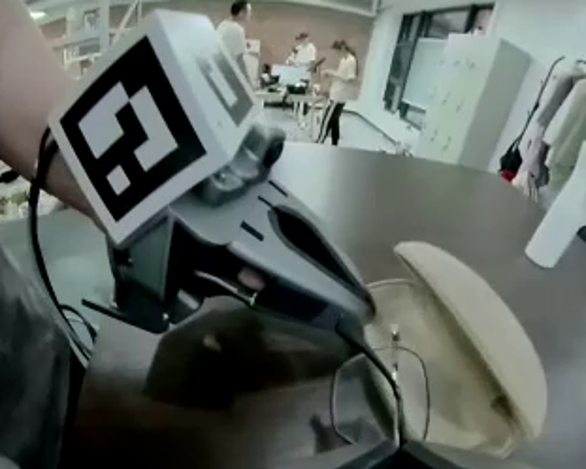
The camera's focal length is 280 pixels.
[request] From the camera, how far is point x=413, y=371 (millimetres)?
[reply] 181 mm
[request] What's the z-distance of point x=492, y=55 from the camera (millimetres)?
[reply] 2097 mm
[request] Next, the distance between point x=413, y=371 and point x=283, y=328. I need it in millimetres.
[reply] 114 mm
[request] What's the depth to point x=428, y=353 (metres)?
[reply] 0.187 m
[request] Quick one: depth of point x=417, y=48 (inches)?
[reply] 187.3 in
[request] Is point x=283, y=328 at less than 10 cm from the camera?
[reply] No
